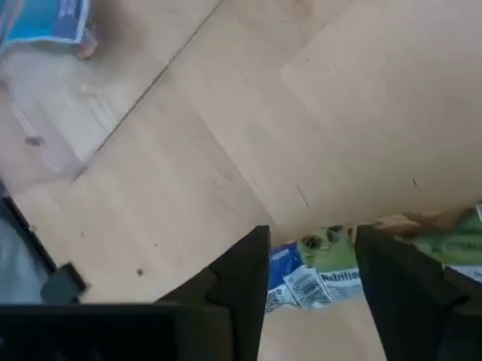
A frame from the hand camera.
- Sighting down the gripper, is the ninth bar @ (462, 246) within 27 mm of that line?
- Nope
